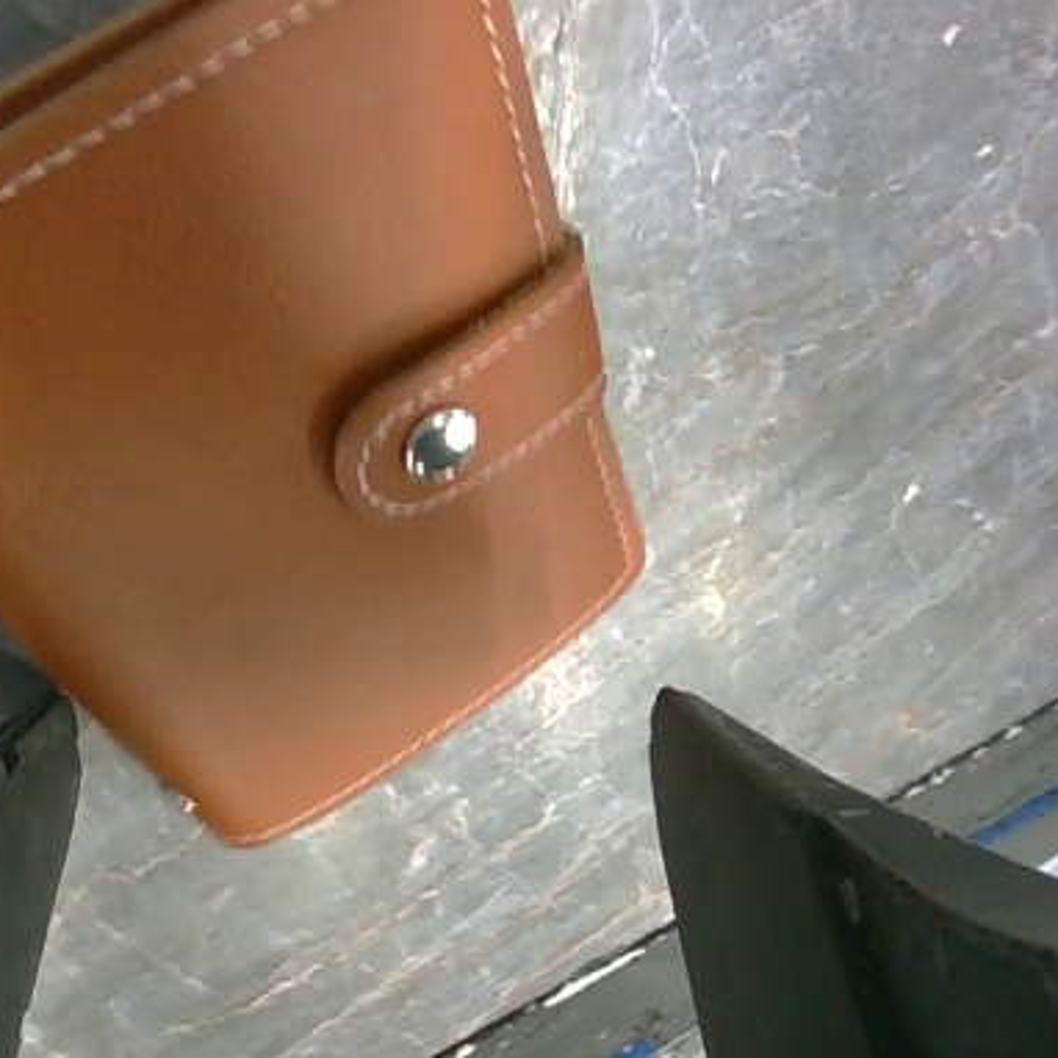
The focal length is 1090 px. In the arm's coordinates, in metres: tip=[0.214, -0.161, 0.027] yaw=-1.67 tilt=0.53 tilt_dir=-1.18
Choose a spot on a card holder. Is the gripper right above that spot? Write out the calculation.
Card holder: at (200, 336)
Where the gripper would land: (355, 714)
Gap right in the picture ≈ -0.017 m
Gap up in the picture ≈ 0.060 m
Picture right, in the arm's axes = (cos(yaw), sin(yaw)) = (cos(-1.67), sin(-1.67)) = (-0.099, -0.995)
Picture up, in the arm's axes = (-sin(yaw), cos(yaw)) = (0.995, -0.099)
Move = gap right × picture right + gap up × picture up = -0.017 × (-0.099, -0.995) + 0.060 × (0.995, -0.099) = (0.061, 0.011) m
New position = tip + move = (0.214, -0.161) + (0.061, 0.011) = (0.275, -0.150) m
Distance to move = √(0.061² + 0.011²) = 0.062 m
Lined up (within 0.02 m)? 0.062 ≥ 0.02, so no
